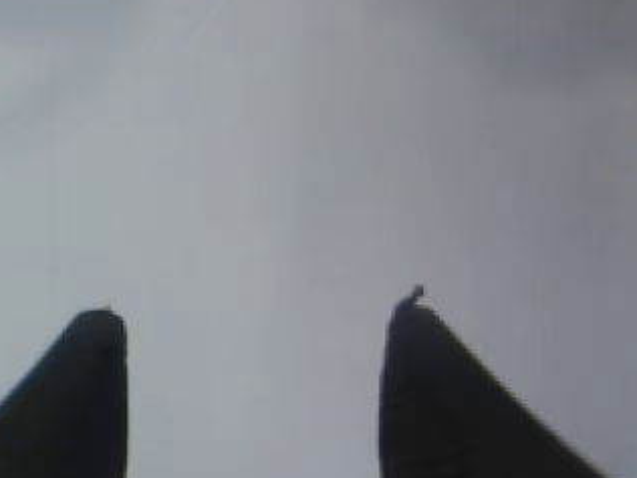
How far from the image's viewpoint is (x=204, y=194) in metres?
0.268

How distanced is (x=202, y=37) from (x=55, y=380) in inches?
6.80

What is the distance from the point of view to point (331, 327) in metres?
0.283

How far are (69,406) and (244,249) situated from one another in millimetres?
180

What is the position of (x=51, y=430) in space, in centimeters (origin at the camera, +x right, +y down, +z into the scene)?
(-2.4, 1.7, 9.0)

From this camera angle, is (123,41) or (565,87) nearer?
(123,41)

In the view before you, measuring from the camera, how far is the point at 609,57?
279 millimetres

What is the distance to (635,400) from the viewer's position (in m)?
0.303

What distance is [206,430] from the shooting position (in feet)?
0.930

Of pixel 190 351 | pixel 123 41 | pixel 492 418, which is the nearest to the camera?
pixel 492 418

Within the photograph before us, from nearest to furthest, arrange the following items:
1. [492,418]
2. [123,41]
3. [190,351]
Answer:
1. [492,418]
2. [123,41]
3. [190,351]

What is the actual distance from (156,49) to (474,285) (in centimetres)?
11.1

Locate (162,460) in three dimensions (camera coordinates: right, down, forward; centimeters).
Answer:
(-4.4, 6.1, 28.3)

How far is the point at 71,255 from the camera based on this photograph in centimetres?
26.5

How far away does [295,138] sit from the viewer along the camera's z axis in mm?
269

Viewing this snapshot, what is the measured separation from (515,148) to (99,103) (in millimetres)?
115

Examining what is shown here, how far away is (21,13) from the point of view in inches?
9.77

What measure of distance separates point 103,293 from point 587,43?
14.9 centimetres

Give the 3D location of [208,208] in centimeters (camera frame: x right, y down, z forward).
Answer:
(-3.0, -0.8, 26.9)

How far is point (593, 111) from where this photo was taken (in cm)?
28.2

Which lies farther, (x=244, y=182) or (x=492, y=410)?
(x=244, y=182)

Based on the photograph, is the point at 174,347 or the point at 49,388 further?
the point at 174,347

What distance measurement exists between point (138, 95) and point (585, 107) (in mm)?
124
